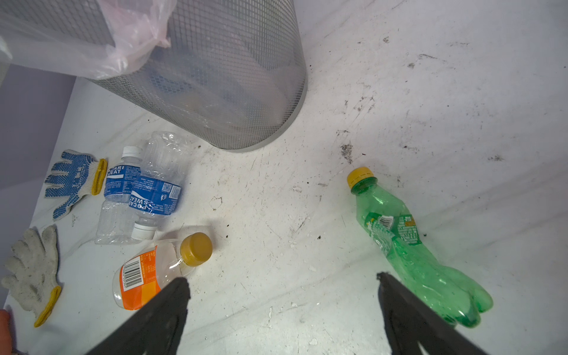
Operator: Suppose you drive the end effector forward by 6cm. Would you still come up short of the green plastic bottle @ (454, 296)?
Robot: no
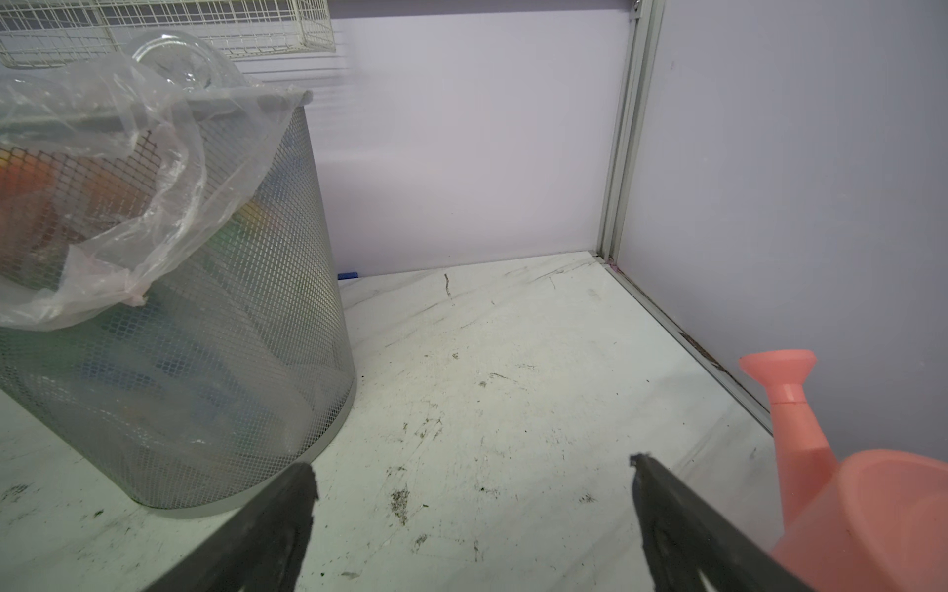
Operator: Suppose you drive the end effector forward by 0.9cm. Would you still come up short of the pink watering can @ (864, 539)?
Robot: yes
